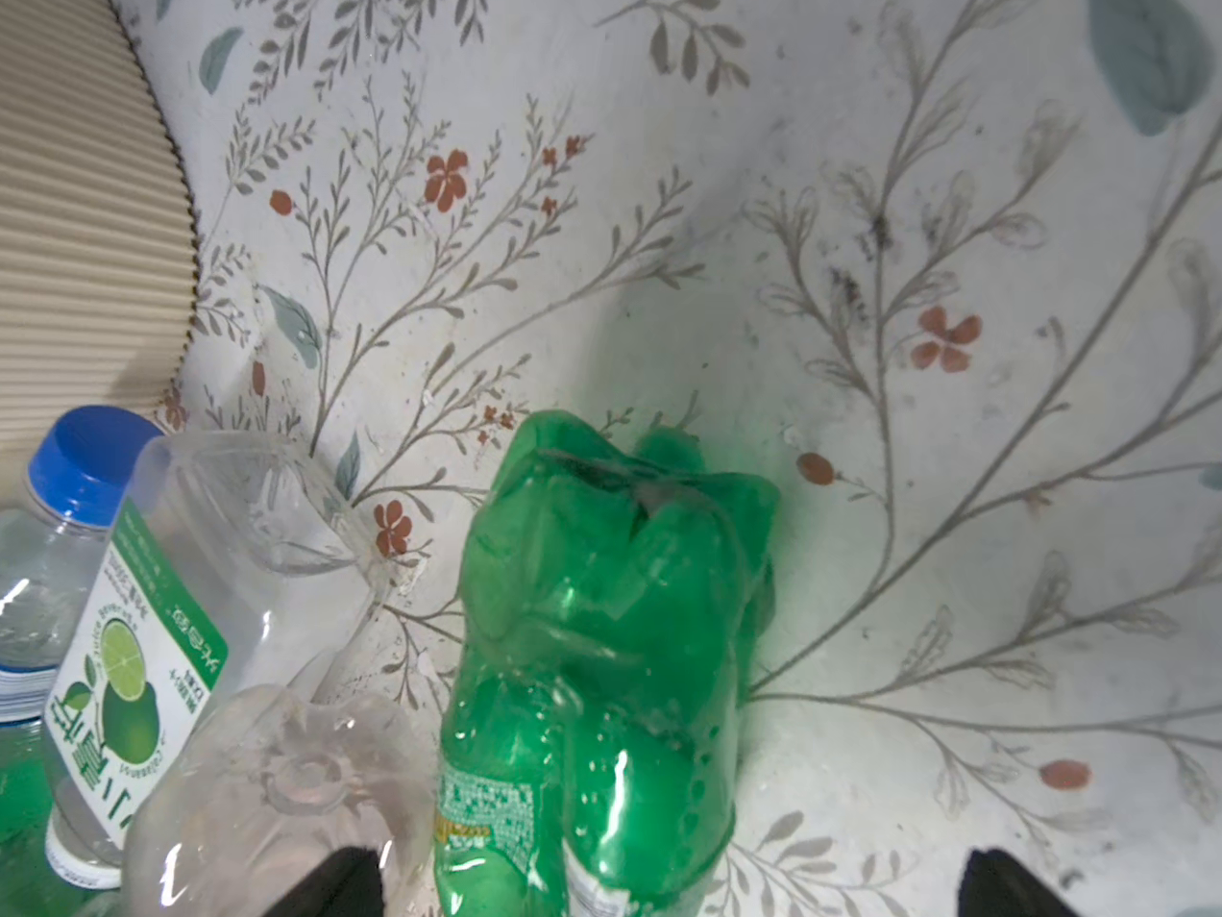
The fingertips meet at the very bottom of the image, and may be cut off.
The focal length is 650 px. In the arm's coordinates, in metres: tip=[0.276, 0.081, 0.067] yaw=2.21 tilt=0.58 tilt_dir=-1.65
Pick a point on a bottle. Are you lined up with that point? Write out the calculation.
Bottle: pixel (580, 916)
Where the gripper would land: (677, 867)
Gap right in the picture ≈ -0.016 m
Gap up in the picture ≈ -0.012 m
Picture right, in the arm's axes = (cos(yaw), sin(yaw)) = (cos(2.21), sin(2.21)) = (-0.597, 0.803)
Picture up, in the arm's axes = (-sin(yaw), cos(yaw)) = (-0.803, -0.597)
Move = gap right · picture right + gap up · picture up = -0.016 · (-0.597, 0.803) + (-0.012) · (-0.803, -0.597) = (0.019, -0.006) m
Goal = tip + move = (0.276, 0.081) + (0.019, -0.006) = (0.295, 0.075) m
Distance to move = √(0.019² + (-0.006)²) = 0.01992 m
Lined up (within 0.02 m)? 0.01992 < 0.02, so yes
